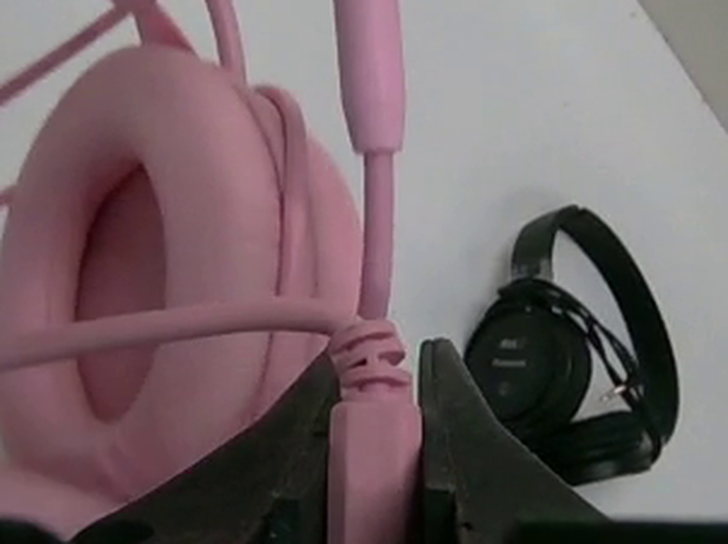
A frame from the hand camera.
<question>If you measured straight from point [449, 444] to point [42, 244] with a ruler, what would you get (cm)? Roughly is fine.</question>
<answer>Around 17 cm, point to point.</answer>
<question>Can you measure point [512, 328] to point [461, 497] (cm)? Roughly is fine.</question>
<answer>Straight line: 42 cm.</answer>
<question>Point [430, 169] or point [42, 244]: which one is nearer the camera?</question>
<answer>Point [42, 244] is in front.</answer>
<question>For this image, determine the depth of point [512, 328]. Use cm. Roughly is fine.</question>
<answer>Around 50 cm.</answer>
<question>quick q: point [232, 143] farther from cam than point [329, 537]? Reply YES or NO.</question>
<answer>YES</answer>
